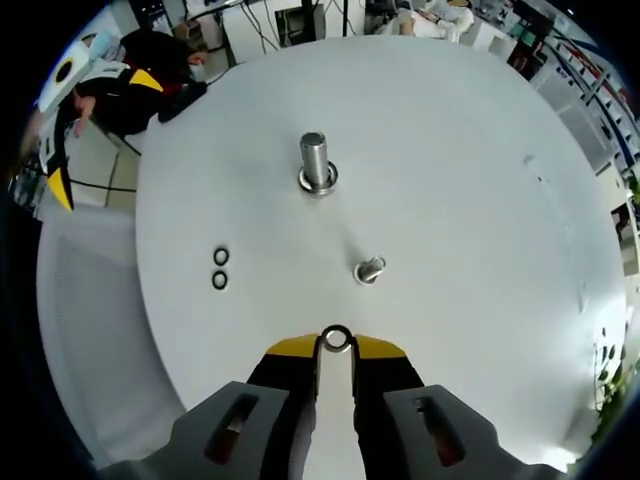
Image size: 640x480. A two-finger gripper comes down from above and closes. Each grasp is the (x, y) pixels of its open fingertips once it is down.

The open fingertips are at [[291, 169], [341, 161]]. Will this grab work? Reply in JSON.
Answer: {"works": true}

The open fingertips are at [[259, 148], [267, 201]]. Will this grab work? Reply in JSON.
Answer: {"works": false, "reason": "misses"}

